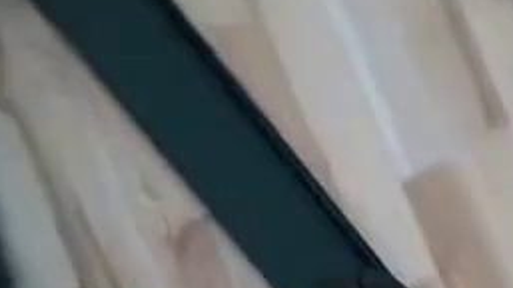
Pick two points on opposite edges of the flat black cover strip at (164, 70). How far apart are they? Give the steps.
Real size: about 5.1 cm
Endpoints: (123, 105), (202, 39)
Size in pixels = sqrt((202 - 123)^2 + (105 - 39)^2) = 103 px
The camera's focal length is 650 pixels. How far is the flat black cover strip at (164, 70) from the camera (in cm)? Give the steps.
Depth = focal length * real size / size in pixels = 650 * 5.1 / 103 = 32.2 cm
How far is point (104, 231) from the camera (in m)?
0.287
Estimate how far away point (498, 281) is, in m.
0.364
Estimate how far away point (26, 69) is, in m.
0.284
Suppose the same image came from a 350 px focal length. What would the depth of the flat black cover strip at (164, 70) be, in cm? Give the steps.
Depth = focal length * real size / size in pixels = 350 * 5.1 / 103 = 17.3 cm
